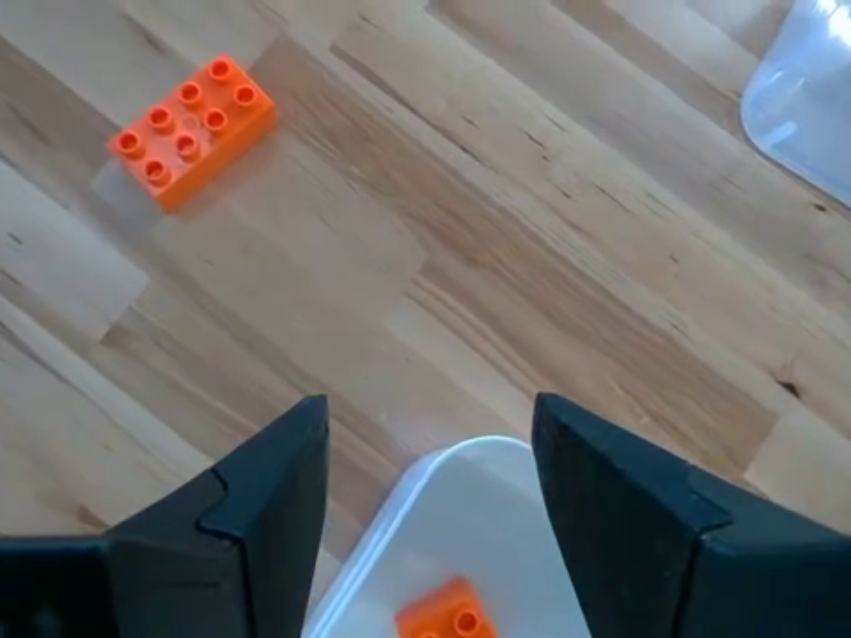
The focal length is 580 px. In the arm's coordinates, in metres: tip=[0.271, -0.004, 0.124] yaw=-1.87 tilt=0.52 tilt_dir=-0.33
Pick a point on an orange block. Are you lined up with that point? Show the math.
Orange block: pixel (445, 610)
Where the gripper would land: (400, 416)
Gap right in the picture ≈ 0.016 m
Gap up in the picture ≈ -0.072 m
Picture right, in the arm's axes = (cos(yaw), sin(yaw)) = (cos(-1.87), sin(-1.87)) = (-0.295, -0.956)
Picture up, in the arm's axes = (-sin(yaw), cos(yaw)) = (0.956, -0.295)
Move = gap right · picture right + gap up · picture up = 0.016 · (-0.295, -0.956) + (-0.072) · (0.956, -0.295) = (-0.074, 0.006) m
Goal = tip + move = (0.271, -0.004) + (-0.074, 0.006) = (0.197, 0.002) m
Length of the move = √((-0.074)² + 0.006²) = 0.074 m
Lined up (within 0.02 m)? 0.074 ≥ 0.02, so no
